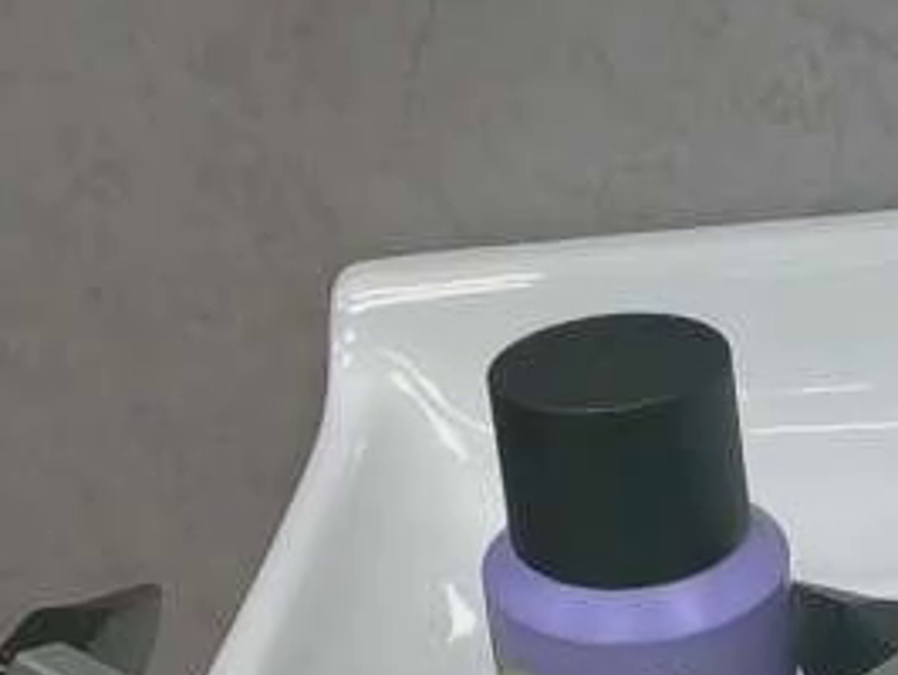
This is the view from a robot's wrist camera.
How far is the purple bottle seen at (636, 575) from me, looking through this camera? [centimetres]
17.4 cm.
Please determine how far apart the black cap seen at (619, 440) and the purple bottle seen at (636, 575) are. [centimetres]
1.9 cm.
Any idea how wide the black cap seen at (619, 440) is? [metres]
0.032 m.
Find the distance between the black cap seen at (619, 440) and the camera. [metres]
0.171 m.
